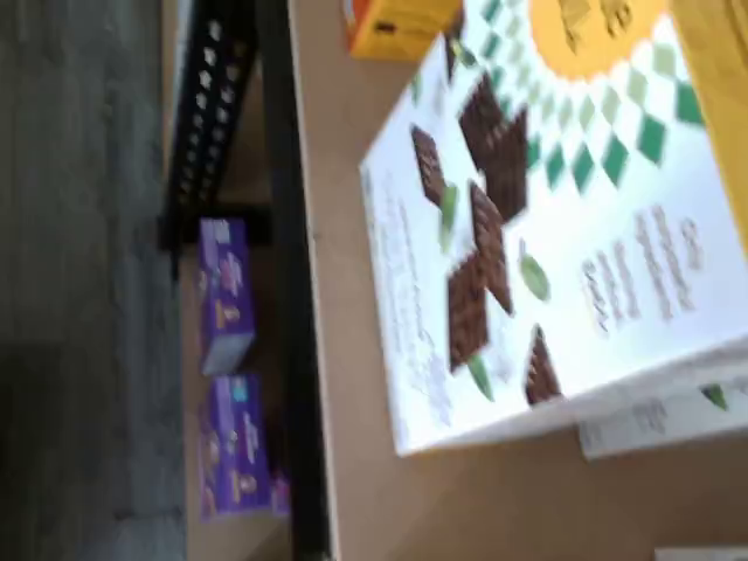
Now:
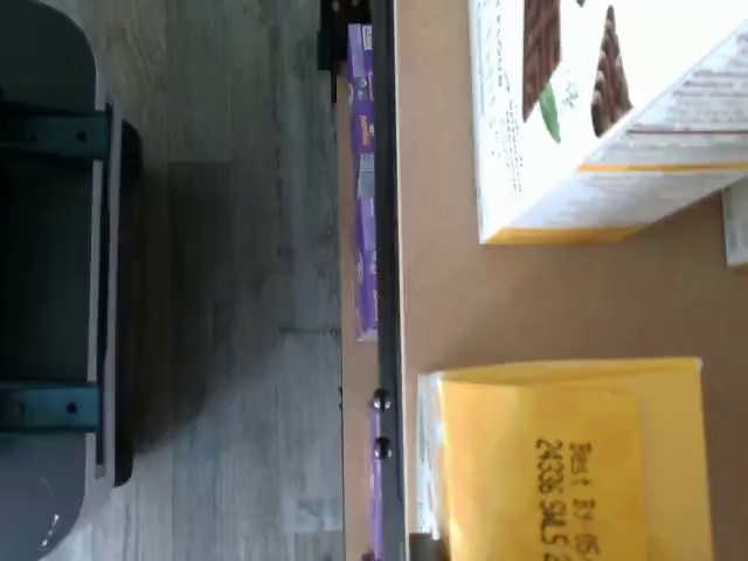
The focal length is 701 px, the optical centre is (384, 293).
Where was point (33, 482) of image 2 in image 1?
out of view
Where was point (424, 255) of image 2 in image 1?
[354, 470]
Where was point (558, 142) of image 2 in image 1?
[491, 401]
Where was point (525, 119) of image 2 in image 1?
[452, 373]
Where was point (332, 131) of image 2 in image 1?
[172, 307]
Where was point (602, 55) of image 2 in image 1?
[533, 356]
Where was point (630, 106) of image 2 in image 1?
[560, 395]
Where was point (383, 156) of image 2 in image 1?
[300, 376]
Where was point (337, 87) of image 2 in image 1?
[179, 265]
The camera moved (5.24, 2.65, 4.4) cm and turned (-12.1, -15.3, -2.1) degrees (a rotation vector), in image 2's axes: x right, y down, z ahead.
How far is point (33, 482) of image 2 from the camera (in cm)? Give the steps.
Match in image 1: out of view, so can't triangulate
Depth by eye ≈ 61.1 cm
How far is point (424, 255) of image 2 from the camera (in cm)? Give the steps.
Match in image 1: (354, 470)
Lens distortion: small
Without the rotation = (354, 470) rotated by (12.1, 15.3, 2.1) degrees = (539, 322)
Parallax in x = 539 - 424 = 115 px
Pixels from centre = 539 - 384 = 155 px
Depth = (focal length · move right - pixels from centre · move ahead) / parallax = (701 · 5.24 - 155 · 4.4) / 115 = (3673.24 - 682) / 115 = 2991.24 / 115 = 26.0 cm
